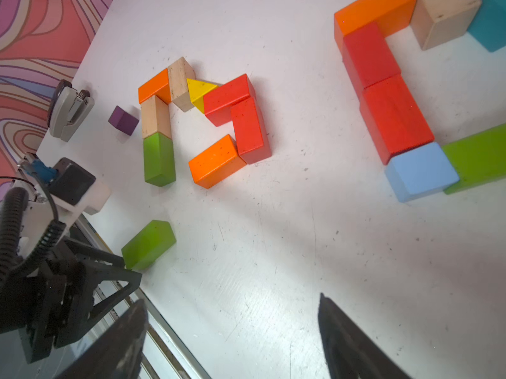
the orange wooden brick at (218,162) grasp width = 0.038 meters
the orange wooden brick at (218,162) size along longest axis = 0.060 meters
front-most of the red wooden brick at (399,130), the green brick at (153,241) = The red wooden brick
